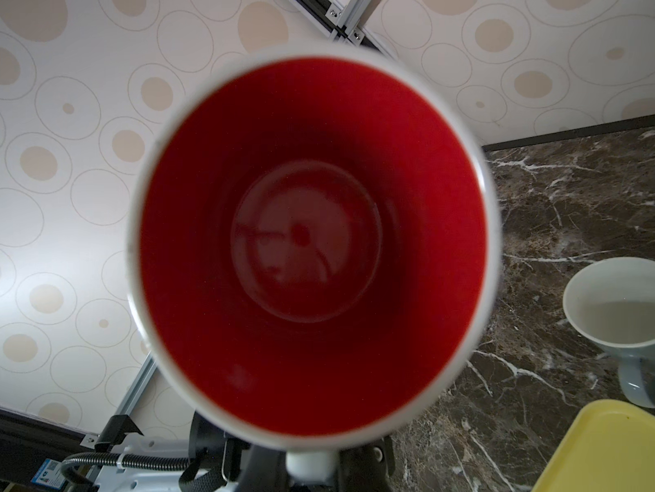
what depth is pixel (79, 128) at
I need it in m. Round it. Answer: Roughly 0.50m.
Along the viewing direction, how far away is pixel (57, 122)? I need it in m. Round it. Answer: Roughly 0.48m from the viewpoint.
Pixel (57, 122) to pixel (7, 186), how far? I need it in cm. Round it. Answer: I get 14cm.
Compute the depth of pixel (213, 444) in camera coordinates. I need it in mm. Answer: Depth: 219mm.
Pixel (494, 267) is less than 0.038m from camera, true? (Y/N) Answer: N
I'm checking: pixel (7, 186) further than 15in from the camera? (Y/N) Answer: Y
